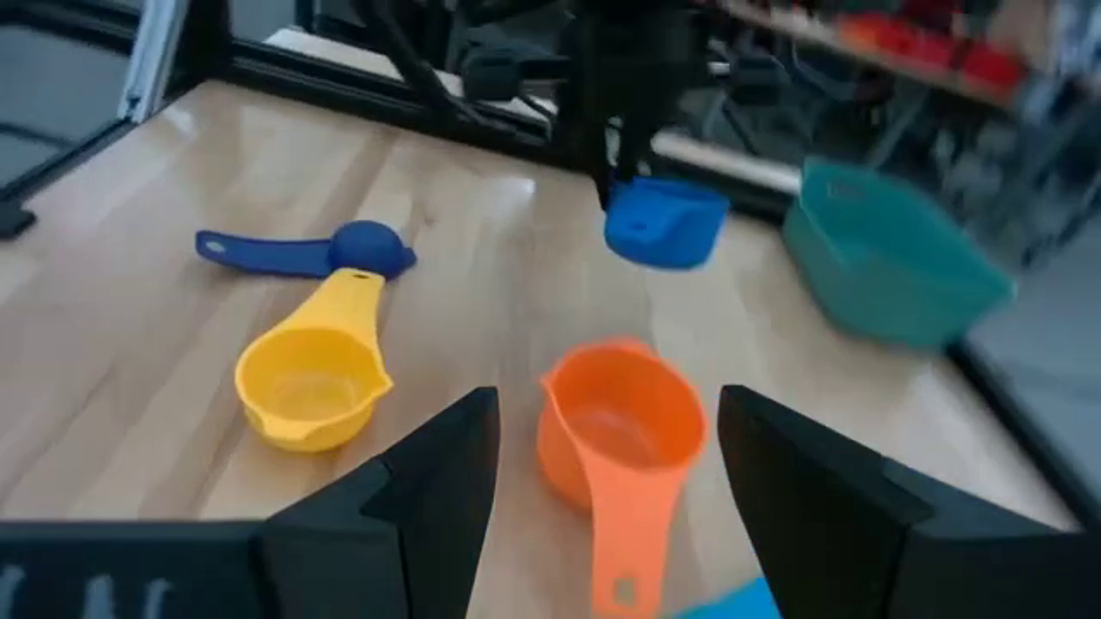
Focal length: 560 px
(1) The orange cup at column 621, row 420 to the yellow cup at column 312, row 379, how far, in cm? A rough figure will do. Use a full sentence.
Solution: From the orange cup at column 621, row 420 to the yellow cup at column 312, row 379 it is 17 centimeters.
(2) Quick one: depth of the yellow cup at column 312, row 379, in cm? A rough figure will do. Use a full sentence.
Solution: The depth of the yellow cup at column 312, row 379 is 29 centimeters.
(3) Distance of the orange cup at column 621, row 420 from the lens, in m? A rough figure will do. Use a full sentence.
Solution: The camera sees the orange cup at column 621, row 420 at a depth of 0.32 meters.
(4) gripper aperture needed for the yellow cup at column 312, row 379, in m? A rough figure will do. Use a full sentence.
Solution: The yellow cup at column 312, row 379 is roughly 0.08 meters across.
